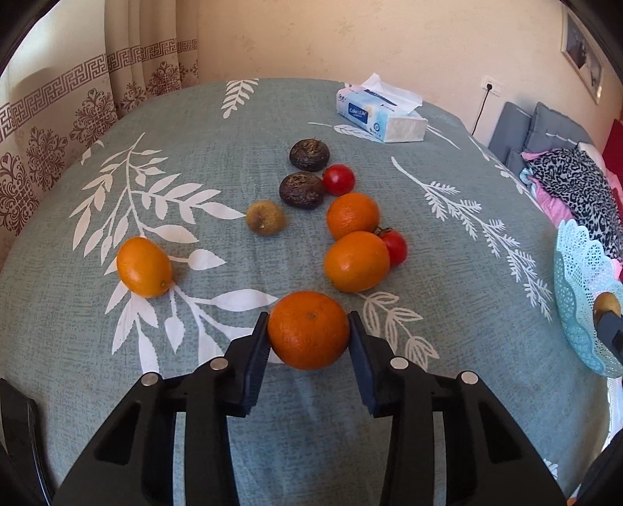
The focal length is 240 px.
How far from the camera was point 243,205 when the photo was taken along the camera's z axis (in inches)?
7.79

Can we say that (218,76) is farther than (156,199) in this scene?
Yes

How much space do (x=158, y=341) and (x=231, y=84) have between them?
47.0 centimetres

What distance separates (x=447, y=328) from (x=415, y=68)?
1236 millimetres

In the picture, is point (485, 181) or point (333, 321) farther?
point (485, 181)

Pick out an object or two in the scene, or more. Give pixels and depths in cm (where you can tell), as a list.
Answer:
- tissue pack [379,113]: 27.0 cm
- brown fruit [265,218]: 16.5 cm
- basket [580,296]
- orange [308,329]: 9.9 cm

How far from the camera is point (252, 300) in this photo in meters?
0.146

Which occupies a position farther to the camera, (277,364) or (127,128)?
(127,128)

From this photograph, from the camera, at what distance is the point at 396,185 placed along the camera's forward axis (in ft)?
0.778

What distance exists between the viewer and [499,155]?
1.061 metres

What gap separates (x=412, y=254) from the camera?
0.597ft

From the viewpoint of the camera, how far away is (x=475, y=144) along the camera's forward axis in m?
0.371

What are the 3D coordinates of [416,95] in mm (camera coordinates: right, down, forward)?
(155, -233, 263)

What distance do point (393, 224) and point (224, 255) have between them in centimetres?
14.2

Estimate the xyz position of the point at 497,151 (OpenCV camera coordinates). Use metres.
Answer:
(1.213, -0.680, 1.068)

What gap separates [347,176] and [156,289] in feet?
0.576

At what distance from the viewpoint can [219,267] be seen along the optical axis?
6.20 inches

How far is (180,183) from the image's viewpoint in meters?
0.207
